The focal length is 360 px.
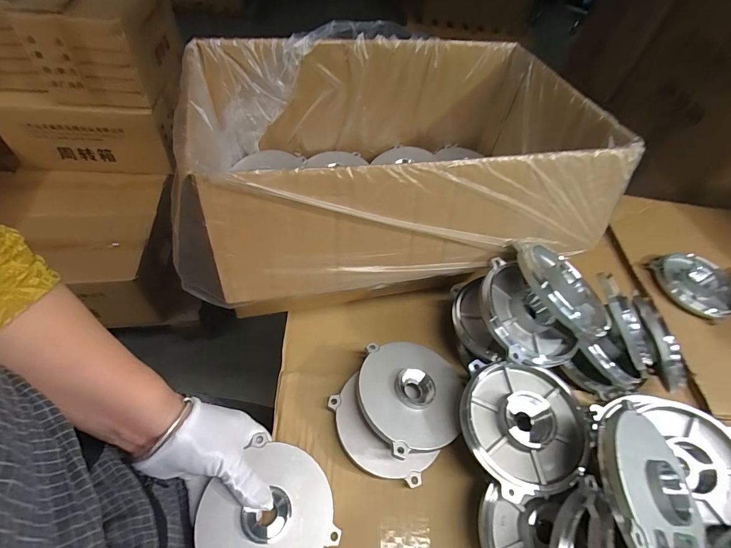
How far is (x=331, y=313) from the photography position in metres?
0.45

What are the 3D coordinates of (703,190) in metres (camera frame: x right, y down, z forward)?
(1.018, -0.251, 1.077)

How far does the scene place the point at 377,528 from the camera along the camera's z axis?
33.7 cm

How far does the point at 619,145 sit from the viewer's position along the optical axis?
378 millimetres

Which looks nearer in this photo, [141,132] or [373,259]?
[373,259]

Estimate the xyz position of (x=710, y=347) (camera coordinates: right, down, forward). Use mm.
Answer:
(464, 99, 481)

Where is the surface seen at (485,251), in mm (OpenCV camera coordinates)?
(131, -25, 391)

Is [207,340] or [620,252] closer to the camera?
[620,252]

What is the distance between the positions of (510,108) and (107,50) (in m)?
0.90

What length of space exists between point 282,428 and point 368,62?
1.503ft

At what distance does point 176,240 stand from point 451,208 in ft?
0.85

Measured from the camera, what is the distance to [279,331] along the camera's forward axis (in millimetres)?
1171

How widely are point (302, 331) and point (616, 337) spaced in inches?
14.43

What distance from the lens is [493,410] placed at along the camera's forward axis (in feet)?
1.10

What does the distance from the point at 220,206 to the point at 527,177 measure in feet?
0.94

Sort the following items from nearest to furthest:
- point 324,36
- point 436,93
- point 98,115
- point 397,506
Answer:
point 397,506 → point 324,36 → point 436,93 → point 98,115

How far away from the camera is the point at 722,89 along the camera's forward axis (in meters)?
1.03

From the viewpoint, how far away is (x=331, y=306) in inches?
17.97

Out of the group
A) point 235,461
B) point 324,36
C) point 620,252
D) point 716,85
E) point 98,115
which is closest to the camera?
point 235,461

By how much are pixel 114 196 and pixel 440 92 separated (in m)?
1.02

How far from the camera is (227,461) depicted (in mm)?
292

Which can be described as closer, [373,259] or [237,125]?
[373,259]

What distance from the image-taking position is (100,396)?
0.27 m
